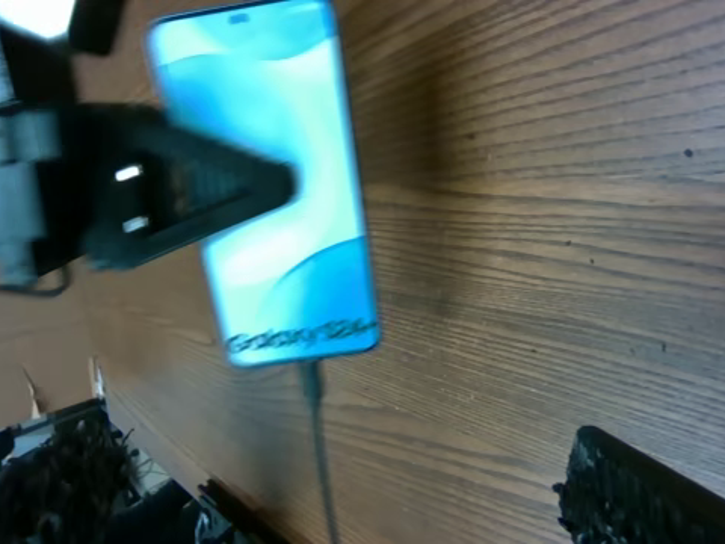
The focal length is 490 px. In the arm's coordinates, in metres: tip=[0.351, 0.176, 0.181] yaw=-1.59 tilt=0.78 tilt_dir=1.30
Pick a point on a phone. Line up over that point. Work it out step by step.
Phone: at (246, 59)
Spot straight below the gripper: (633, 273)
Offset right in the image ≈ -0.122 m
Offset up in the image ≈ 0.092 m
Image right, in the arm's axes = (cos(yaw), sin(yaw)) = (cos(-1.59), sin(-1.59)) = (-0.019, -1.000)
Image up, in the arm's axes = (-sin(yaw), cos(yaw)) = (1.000, -0.019)
Move = offset right × image right + offset up × image up = -0.122 × (-0.019, -1.000) + 0.092 × (1.000, -0.019) = (0.094, 0.120) m
New position = tip + move = (0.351, 0.176) + (0.094, 0.120) = (0.445, 0.296) m
Distance to move = √(0.094² + 0.120²) = 0.152 m
Lined up before the move (within 0.02 m)? 0.152 ≥ 0.02, so no
